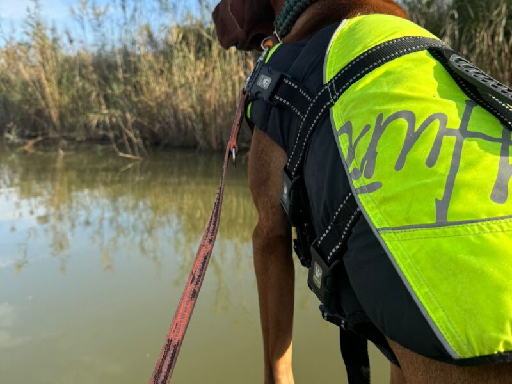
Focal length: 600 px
**Question:** What's the distance to the plastic side-release buckle located at (324, 280) from the camera position?
[A] 36 centimeters
[B] 56 centimeters
[C] 132 centimeters
[D] 86 centimeters
**Answer:** B

